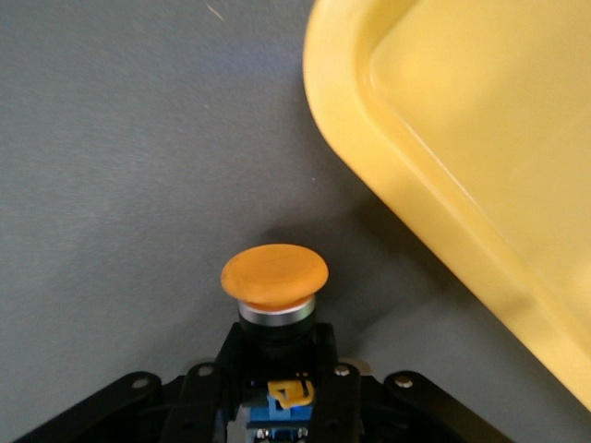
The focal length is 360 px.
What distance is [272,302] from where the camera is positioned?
0.12 meters

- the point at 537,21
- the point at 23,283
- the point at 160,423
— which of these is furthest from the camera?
the point at 23,283

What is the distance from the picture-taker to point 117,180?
14.0cm

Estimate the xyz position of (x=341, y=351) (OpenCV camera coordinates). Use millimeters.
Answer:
(21, 61, 169)

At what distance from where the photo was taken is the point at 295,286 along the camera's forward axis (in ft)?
0.40

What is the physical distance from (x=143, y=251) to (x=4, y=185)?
0.191 ft

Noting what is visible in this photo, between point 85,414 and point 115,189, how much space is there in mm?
81

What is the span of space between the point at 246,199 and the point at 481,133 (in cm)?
9.6

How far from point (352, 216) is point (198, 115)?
0.07 metres

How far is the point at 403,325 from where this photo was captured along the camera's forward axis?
165 mm

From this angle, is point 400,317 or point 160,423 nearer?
point 160,423

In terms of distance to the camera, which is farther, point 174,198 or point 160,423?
point 174,198

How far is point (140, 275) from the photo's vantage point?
15.3 cm

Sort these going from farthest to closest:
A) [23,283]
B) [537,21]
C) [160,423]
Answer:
[23,283] > [537,21] > [160,423]

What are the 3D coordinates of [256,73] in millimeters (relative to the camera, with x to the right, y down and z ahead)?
(-15, -54, 129)

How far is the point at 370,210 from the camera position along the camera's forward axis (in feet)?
0.48

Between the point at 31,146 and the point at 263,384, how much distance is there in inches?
4.95

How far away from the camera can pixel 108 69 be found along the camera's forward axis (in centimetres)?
12.7

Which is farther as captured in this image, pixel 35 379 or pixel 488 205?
pixel 35 379

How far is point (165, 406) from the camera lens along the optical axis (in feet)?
0.35

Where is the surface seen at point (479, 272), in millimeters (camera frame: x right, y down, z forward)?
(66, 18, 129)

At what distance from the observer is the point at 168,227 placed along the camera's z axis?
14.7cm

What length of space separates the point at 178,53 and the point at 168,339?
0.398ft
